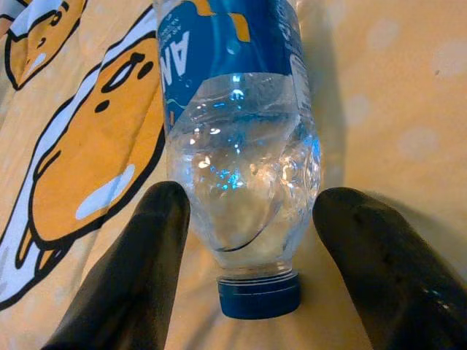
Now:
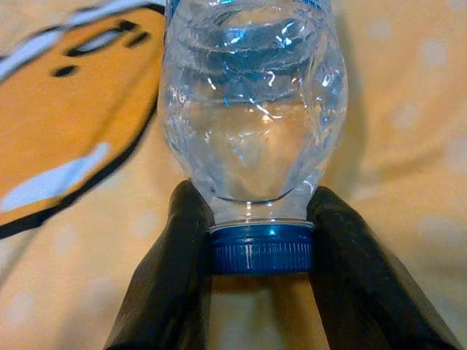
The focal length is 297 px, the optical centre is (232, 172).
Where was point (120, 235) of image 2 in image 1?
hidden
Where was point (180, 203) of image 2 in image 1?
on the gripper
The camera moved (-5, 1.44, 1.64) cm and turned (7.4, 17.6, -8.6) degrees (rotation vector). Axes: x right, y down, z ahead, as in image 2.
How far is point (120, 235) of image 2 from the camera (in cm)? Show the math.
In image 1: hidden, so can't triangulate
Estimated depth ≈ 10.0 cm
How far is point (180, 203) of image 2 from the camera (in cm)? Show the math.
In image 1: it moves with the camera, so can't triangulate
Estimated depth ≈ 8.9 cm
